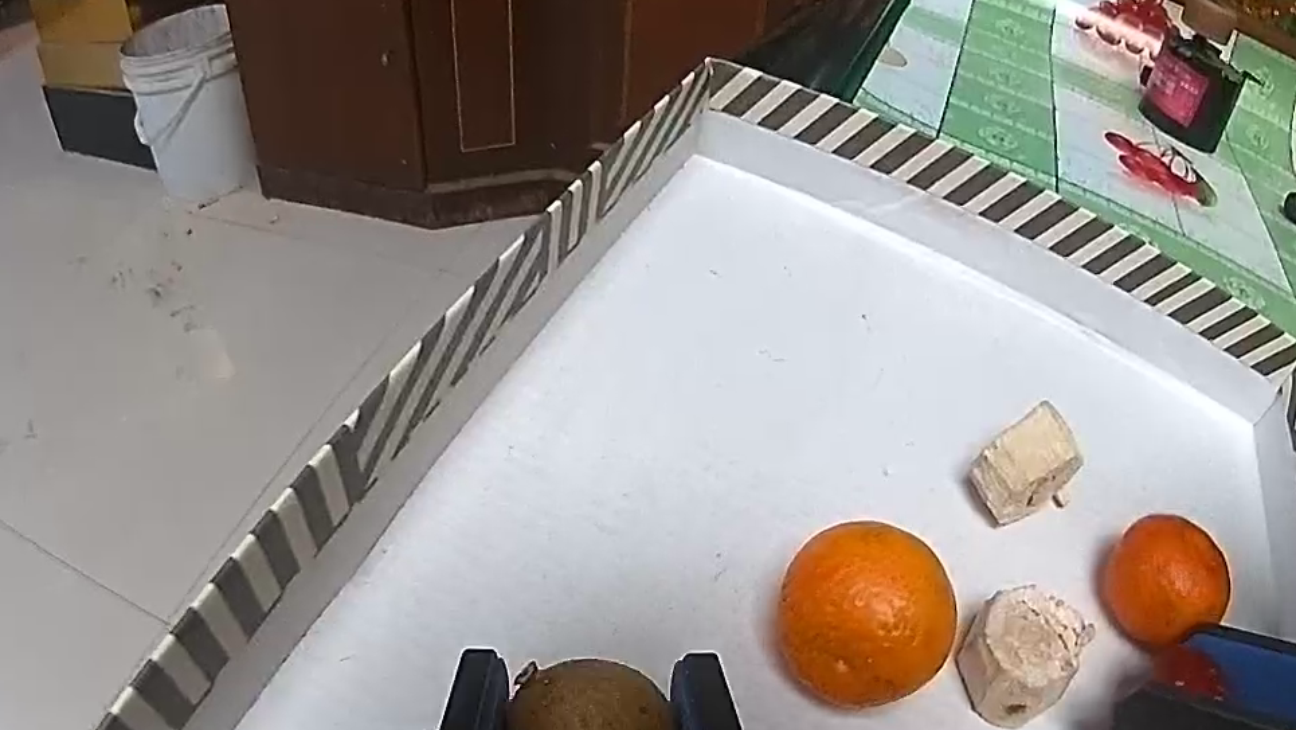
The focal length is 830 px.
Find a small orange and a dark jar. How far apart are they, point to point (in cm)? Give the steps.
Small orange: pixel (866, 597), depth ≈ 13.4 cm
Dark jar: pixel (1195, 86), depth ≈ 34.1 cm
Difference in the image plane ≈ 39.4 cm
Depth difference = 34.1 − 13.4 = 20.7 cm
Distance = √(difference in the image plane² + depth difference²) = √(39.4² + 20.7²) = 44.5 cm
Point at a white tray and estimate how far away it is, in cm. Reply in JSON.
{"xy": [784, 342], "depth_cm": 21.1}
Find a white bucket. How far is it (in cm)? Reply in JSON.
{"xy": [188, 117], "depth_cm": 145.1}
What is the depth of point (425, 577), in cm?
16.0
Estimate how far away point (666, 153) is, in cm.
23.2
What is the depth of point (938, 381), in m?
0.210
